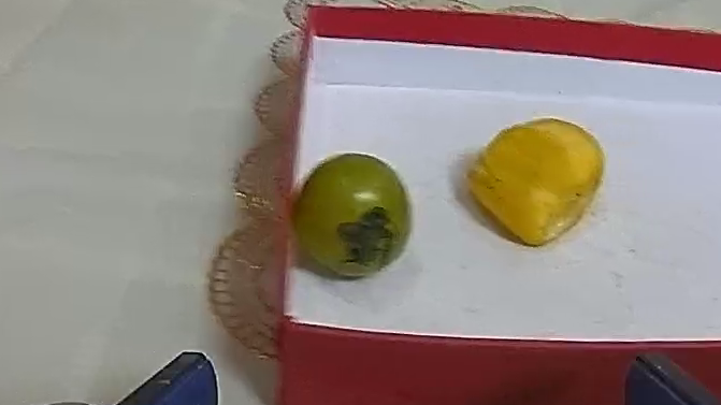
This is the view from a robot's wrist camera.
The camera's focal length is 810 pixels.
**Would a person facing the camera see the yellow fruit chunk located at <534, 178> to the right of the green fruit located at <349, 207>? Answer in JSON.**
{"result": "no"}

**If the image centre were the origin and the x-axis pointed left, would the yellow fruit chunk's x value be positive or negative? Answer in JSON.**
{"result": "negative"}

